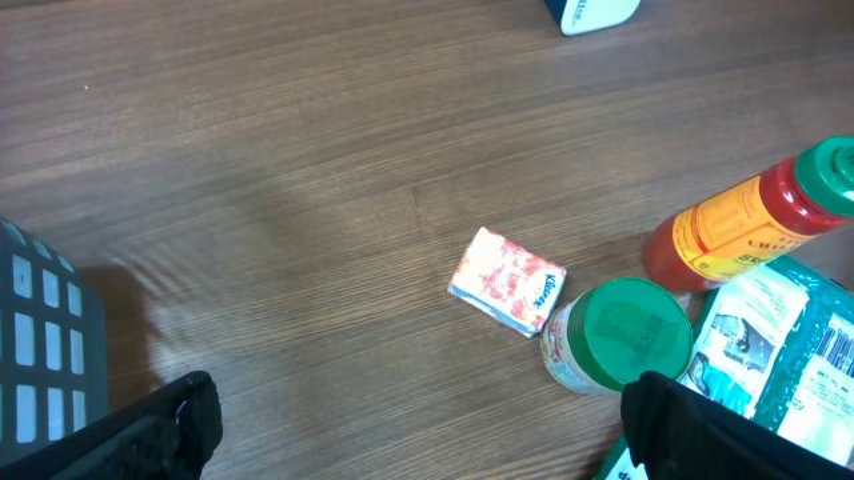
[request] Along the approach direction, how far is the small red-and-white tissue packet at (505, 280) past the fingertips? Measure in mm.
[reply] 200
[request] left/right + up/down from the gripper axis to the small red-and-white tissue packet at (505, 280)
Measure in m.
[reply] 0.056 right and 0.092 down
